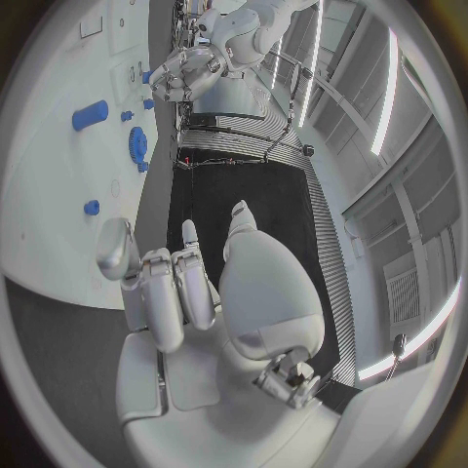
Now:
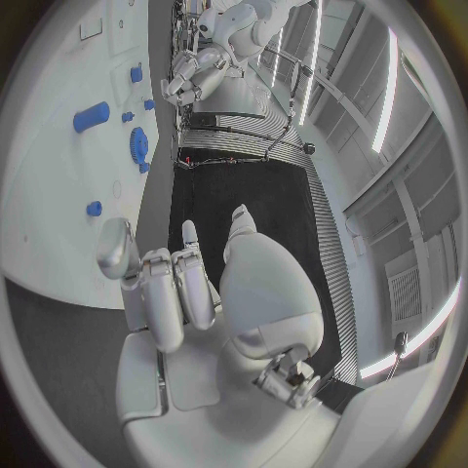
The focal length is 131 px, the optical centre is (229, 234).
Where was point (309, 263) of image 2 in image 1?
[308, 265]
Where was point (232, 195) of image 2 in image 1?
[231, 196]
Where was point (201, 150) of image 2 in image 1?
[200, 151]
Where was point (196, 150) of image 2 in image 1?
[195, 151]
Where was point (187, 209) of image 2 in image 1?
[186, 209]
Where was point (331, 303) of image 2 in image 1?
[329, 305]
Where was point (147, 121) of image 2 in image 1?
[147, 120]
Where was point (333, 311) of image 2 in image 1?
[332, 313]
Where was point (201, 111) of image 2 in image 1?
[201, 112]
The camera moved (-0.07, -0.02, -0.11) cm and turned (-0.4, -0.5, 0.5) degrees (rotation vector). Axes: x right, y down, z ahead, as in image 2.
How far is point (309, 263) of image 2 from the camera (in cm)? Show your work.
Match in image 1: (308, 265)
Lens distortion: too large to triangulate
Depth ≈ 111.3 cm
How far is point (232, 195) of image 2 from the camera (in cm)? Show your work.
Match in image 1: (231, 196)
Lens distortion: too large to triangulate
Depth ≈ 107.1 cm
